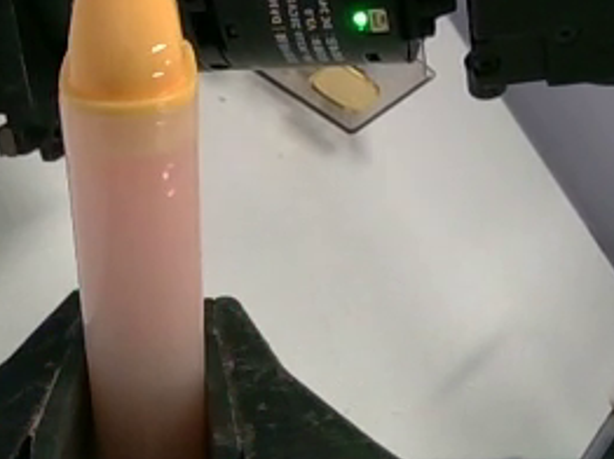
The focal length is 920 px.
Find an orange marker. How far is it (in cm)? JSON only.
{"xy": [130, 59], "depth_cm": 8.8}
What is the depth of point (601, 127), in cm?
73.0
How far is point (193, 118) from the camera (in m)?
0.095
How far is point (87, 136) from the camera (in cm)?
9.2
